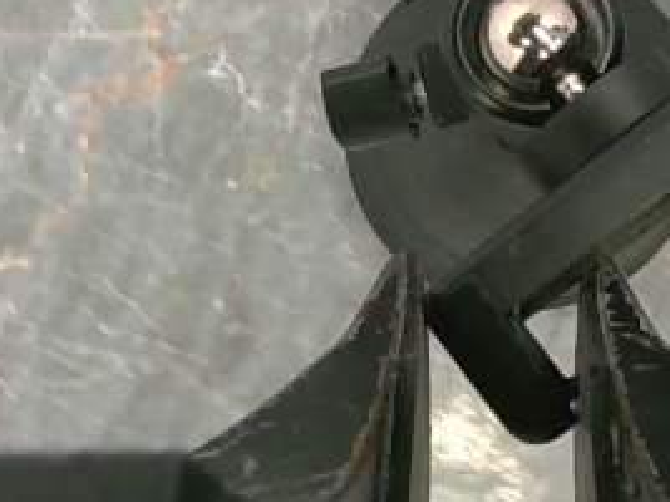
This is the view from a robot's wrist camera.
depth of pixel x=94, y=397
[A] 526 mm
[B] 352 mm
[C] 1175 mm
[D] 786 mm
B
If I'm looking through this camera, how far away is pixel x=151, y=282?
[A] 346 mm
[B] 245 mm
A
Please determine whether pixel x=196, y=76 is closer to the camera than pixel x=430, y=109.
[A] No
[B] Yes
A
What's the camera's distance to pixel x=124, y=154?
[A] 347 mm
[B] 163 mm
[C] 76 mm
[D] 36 mm
A
Is it more than 200 mm from the camera to pixel x=114, y=199?
[A] Yes
[B] No
A
